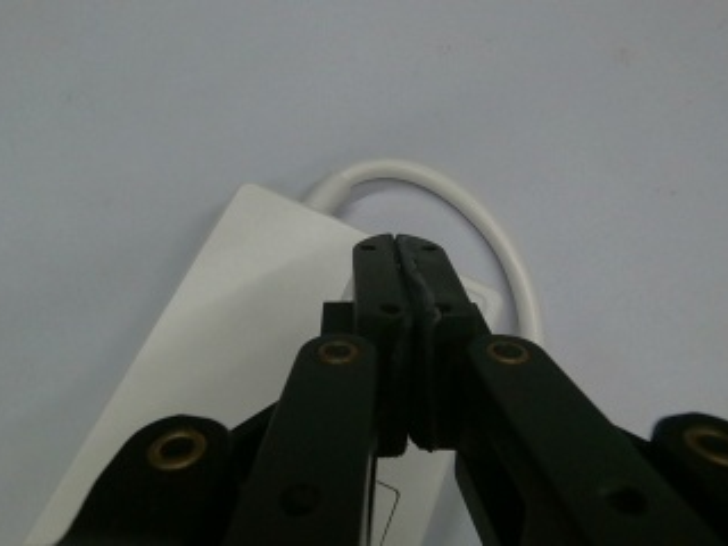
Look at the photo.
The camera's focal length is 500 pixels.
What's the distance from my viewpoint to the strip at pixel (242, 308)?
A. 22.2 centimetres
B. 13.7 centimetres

B

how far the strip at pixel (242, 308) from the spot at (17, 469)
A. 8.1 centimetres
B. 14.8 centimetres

A

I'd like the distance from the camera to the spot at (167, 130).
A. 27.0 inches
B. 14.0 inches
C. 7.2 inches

C

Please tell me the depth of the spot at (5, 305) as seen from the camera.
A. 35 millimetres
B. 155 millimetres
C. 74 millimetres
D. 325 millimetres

B

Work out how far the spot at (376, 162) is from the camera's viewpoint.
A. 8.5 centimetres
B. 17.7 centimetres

B

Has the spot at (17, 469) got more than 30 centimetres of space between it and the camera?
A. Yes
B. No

B

